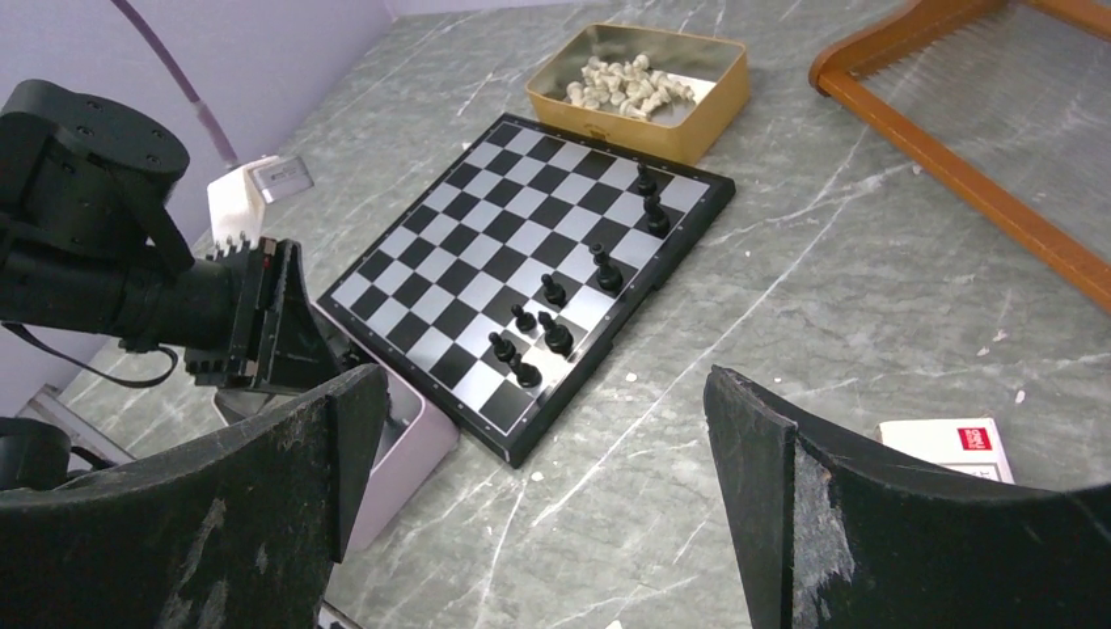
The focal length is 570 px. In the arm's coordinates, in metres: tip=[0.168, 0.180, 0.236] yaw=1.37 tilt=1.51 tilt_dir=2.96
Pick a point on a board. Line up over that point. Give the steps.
Board: at (533, 197)
Where the gripper would land: (687, 570)
Gap right in the image ≈ -0.097 m
Gap up in the image ≈ 0.320 m
Image right, in the arm's axes = (cos(yaw), sin(yaw)) = (cos(1.37), sin(1.37)) = (0.199, 0.980)
Image up, in the arm's axes = (-sin(yaw), cos(yaw)) = (-0.980, 0.199)
Move = gap right × image right + gap up × image up = -0.097 × (0.199, 0.980) + 0.320 × (-0.980, 0.199) = (-0.333, -0.031) m
Goal = tip + move = (0.168, 0.180) + (-0.333, -0.031) = (-0.165, 0.149) m
Length of the move = √((-0.333)² + (-0.031)²) = 0.334 m
Lined up already (within 0.02 m)? 0.334 ≥ 0.02, so no
